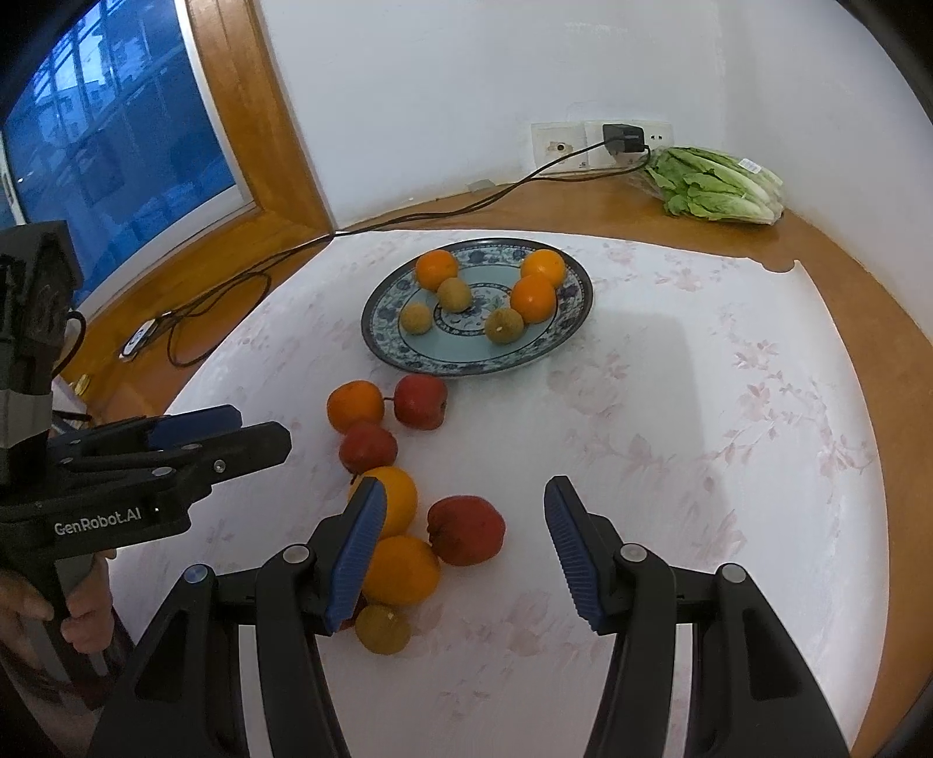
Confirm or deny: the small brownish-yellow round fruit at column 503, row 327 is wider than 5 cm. nope
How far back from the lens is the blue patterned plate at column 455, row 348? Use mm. Estimated at 247 mm.
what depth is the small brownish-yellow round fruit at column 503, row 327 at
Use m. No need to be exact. Maybe 0.23 m.
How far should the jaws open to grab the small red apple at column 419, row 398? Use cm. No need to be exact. 3 cm
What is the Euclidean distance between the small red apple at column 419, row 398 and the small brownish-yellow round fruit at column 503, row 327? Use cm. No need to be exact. roughly 7 cm
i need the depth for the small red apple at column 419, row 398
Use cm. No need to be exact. Estimated at 20 cm.
